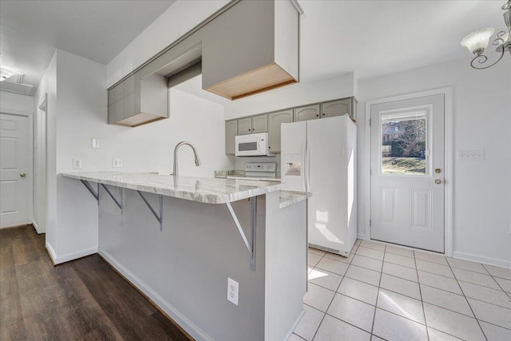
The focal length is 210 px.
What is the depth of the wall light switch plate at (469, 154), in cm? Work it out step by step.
Edges: (457, 155), (484, 154)
Physical span ~ 32.0 cm
Apparent span = sqrt((484 - 457)**2 + (155 - 154)**2) = 27 px
Depth = focal length * physical span / apparent span = 210 * 32.0 / 27 = 248.9 cm
